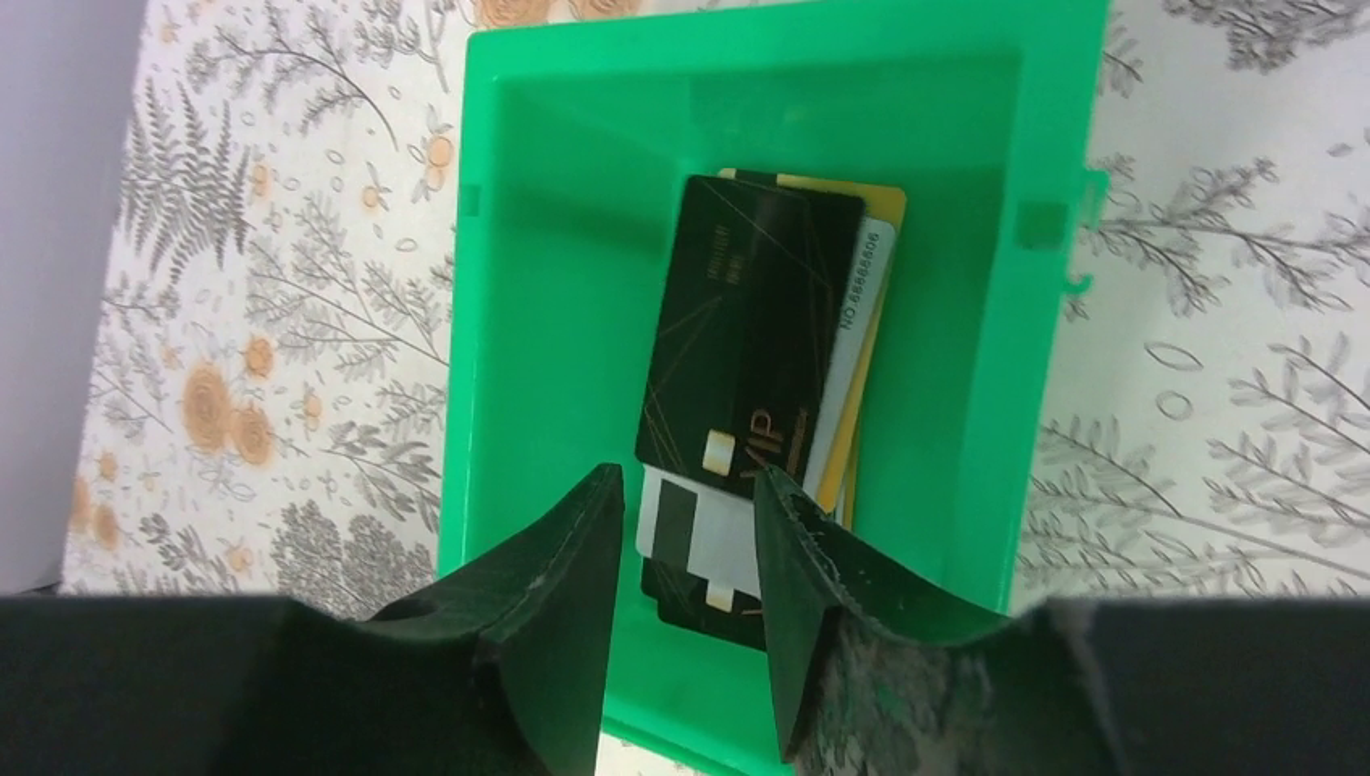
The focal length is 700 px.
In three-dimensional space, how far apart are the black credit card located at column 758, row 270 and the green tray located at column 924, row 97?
2.8 in.
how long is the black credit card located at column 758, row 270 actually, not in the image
3.3 in.
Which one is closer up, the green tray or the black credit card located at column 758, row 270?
The green tray.
